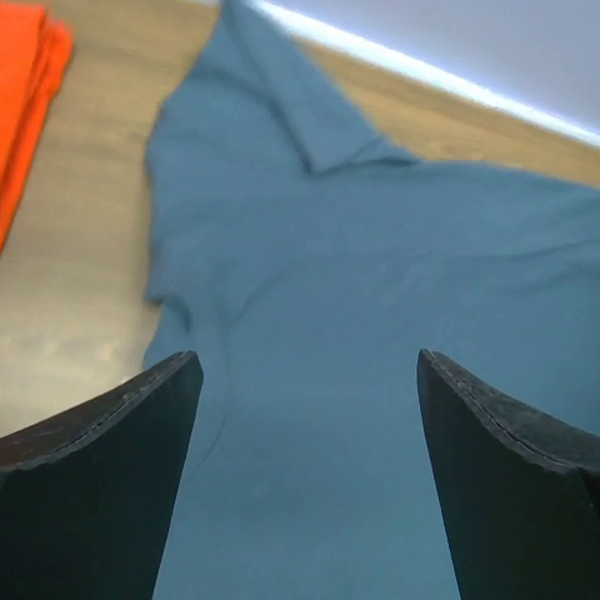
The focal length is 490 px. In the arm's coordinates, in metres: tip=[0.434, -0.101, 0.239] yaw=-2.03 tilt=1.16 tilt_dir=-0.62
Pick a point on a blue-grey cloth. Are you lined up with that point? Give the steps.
Blue-grey cloth: at (319, 253)
Going straight down, the gripper lands at: (212, 399)
Gap right in the image ~ 0.084 m
Gap up in the image ~ 0.123 m
Image right, in the arm's axes = (cos(yaw), sin(yaw)) = (cos(-2.03), sin(-2.03)) = (-0.443, -0.896)
Image up, in the arm's axes = (-sin(yaw), cos(yaw)) = (0.896, -0.443)
Move = gap right * image right + gap up * image up = 0.084 * (-0.443, -0.896) + 0.123 * (0.896, -0.443) = (0.073, -0.130) m
Target = tip + move = (0.434, -0.101) + (0.073, -0.130) = (0.507, -0.231) m
Distance to move = sqrt(0.073**2 + (-0.130)**2) = 0.149 m
Lined up (within 0.02 m)? 0.149 >= 0.02, so no
